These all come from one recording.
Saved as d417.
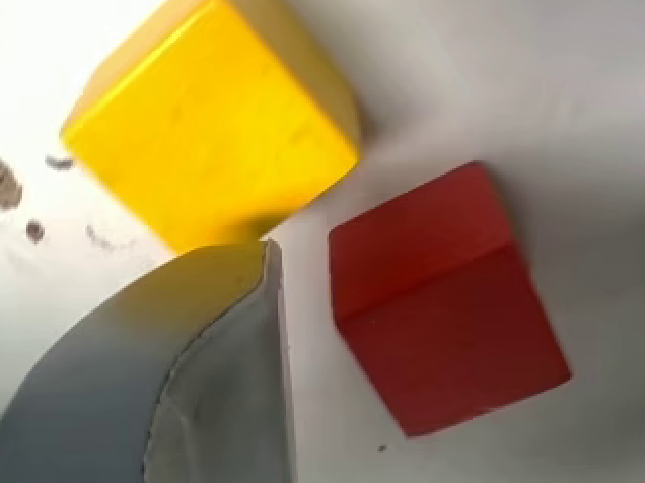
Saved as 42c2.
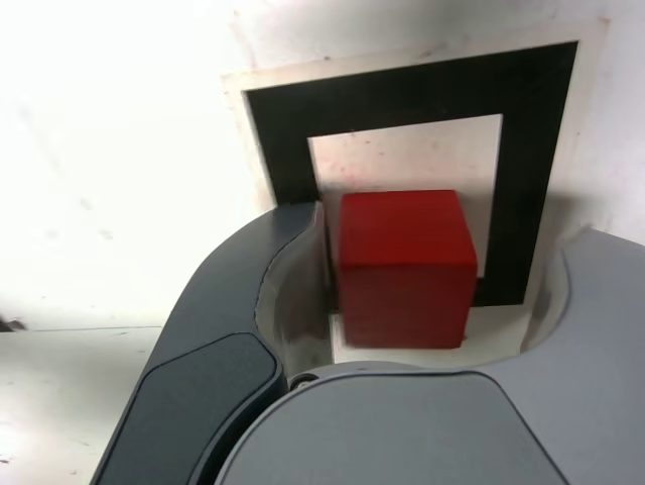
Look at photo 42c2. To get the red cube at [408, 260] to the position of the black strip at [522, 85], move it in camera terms 1.4 inches right, 2.0 inches up and 0.2 inches forward.
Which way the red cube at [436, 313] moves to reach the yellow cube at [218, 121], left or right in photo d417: left.
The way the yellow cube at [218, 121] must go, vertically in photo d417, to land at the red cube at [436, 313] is down.
